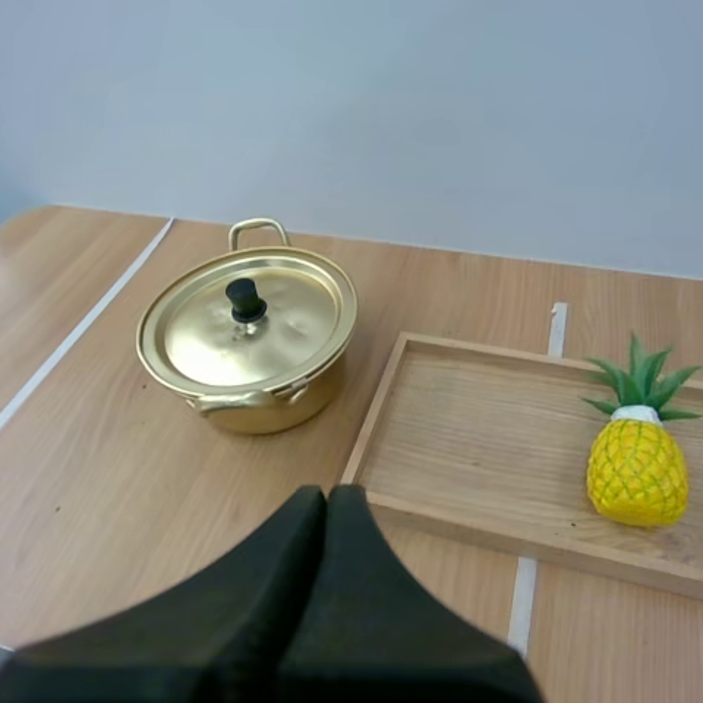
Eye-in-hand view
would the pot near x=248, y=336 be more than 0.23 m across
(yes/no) no
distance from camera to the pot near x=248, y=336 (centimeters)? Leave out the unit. 41.9
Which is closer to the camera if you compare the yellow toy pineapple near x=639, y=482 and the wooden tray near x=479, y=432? yellow toy pineapple
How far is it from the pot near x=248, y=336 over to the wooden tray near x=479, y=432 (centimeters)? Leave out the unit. 18.6
